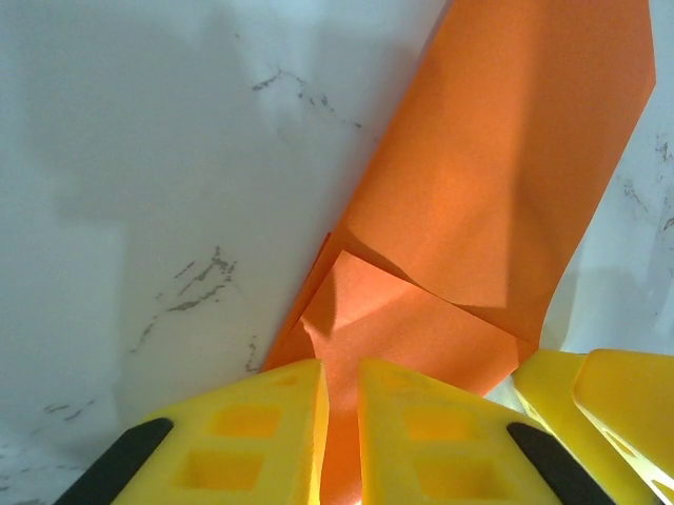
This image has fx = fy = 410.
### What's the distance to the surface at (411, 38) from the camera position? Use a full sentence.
The distance between the lens and the surface at (411, 38) is 9 centimetres.

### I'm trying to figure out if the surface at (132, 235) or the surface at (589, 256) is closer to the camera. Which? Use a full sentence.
The surface at (132, 235) and the surface at (589, 256) differ in depth, and the closer of them is the surface at (132, 235).

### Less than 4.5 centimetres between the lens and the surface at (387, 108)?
nope

